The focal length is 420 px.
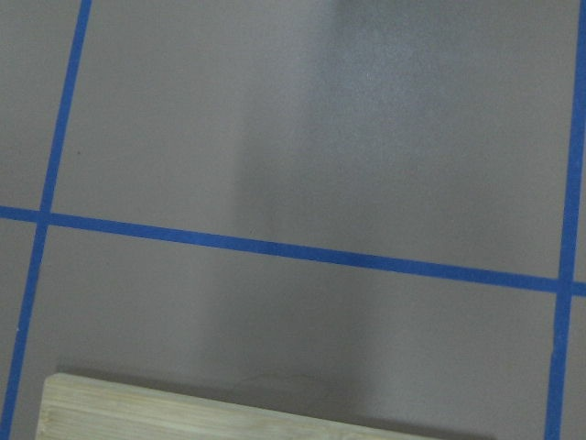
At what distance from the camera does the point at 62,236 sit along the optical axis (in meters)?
0.346

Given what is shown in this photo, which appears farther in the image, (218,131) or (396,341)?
(218,131)

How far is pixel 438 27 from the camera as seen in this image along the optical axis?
1.063ft

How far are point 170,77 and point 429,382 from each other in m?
0.309

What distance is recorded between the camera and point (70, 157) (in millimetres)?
352

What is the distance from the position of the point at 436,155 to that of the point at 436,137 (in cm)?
1.3

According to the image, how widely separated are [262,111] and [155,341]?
19.8 cm

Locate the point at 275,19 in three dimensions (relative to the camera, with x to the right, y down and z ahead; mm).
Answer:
(-15, -160, 341)

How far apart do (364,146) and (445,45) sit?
0.098m

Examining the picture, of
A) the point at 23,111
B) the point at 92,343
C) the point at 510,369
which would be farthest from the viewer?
the point at 23,111

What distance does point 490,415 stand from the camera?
0.293 meters

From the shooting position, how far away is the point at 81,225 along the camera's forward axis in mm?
345

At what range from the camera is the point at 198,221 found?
33.3 centimetres

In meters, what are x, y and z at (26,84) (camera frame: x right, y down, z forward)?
(-0.231, -0.115, 0.364)

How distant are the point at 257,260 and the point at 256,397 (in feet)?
0.331

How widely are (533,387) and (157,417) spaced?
266 millimetres

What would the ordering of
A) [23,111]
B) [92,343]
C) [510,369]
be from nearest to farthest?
1. [510,369]
2. [92,343]
3. [23,111]

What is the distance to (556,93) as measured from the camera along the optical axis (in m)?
0.309

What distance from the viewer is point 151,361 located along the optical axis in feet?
1.074

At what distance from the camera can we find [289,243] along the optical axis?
0.322 metres

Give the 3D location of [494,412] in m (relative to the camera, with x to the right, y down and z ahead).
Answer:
(0.139, 0.135, 0.293)

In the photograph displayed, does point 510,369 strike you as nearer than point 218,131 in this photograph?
Yes

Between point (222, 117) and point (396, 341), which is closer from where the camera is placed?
point (396, 341)
